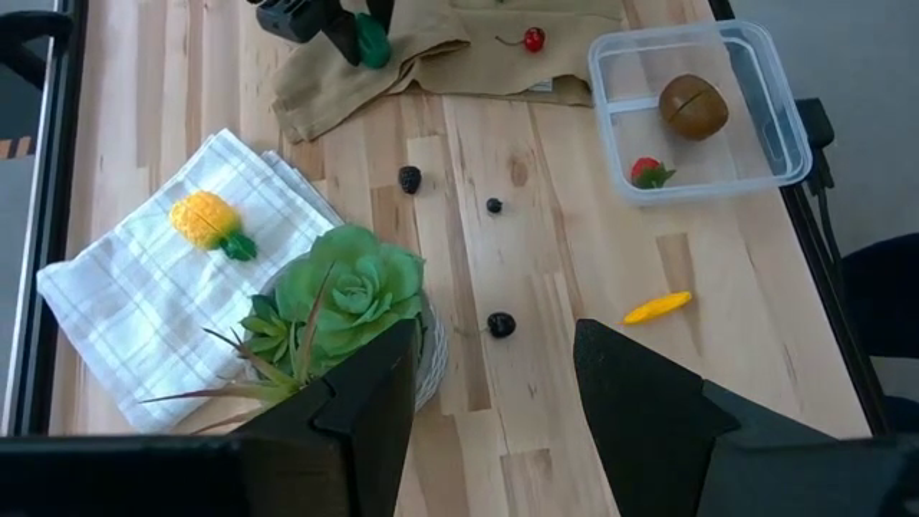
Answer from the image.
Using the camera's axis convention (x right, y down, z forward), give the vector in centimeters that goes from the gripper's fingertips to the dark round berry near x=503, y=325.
(2.7, 3.7, 30.9)
